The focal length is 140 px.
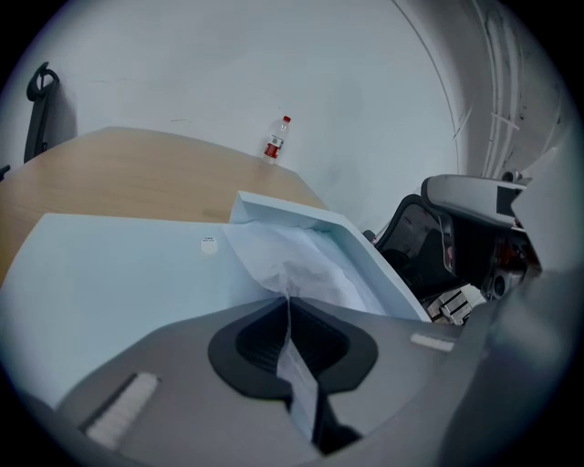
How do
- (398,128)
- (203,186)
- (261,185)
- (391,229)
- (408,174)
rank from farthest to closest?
(408,174), (398,128), (391,229), (261,185), (203,186)

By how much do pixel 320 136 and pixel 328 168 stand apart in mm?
200

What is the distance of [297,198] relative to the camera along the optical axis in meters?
0.43

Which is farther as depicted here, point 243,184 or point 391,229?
point 391,229

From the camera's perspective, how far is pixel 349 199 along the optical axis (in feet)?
3.26

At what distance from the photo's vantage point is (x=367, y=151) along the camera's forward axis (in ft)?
2.49

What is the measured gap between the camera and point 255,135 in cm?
54.6

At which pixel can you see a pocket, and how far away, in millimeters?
[365,259], 203 millimeters

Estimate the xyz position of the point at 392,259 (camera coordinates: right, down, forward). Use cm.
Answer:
(56.2, 15.3, 64.2)

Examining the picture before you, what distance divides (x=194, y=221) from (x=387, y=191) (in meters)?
1.41

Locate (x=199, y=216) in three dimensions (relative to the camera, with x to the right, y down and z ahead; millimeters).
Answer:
(-136, -22, 185)

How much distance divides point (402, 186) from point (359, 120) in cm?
88.7

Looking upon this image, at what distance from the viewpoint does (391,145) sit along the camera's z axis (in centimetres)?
76.1

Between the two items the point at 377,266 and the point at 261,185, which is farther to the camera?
the point at 261,185

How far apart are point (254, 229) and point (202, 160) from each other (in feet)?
1.08

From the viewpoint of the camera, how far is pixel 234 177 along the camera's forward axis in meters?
0.34

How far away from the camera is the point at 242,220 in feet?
0.59

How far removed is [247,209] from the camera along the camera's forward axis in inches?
6.73
